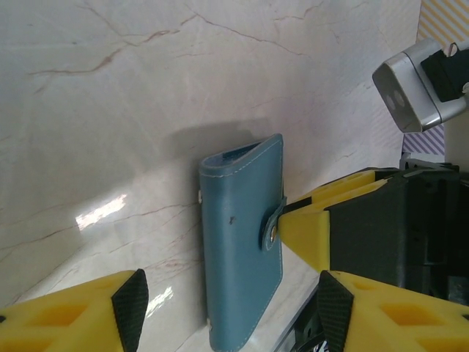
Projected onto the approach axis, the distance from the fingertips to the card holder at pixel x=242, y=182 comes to 5 centimetres.
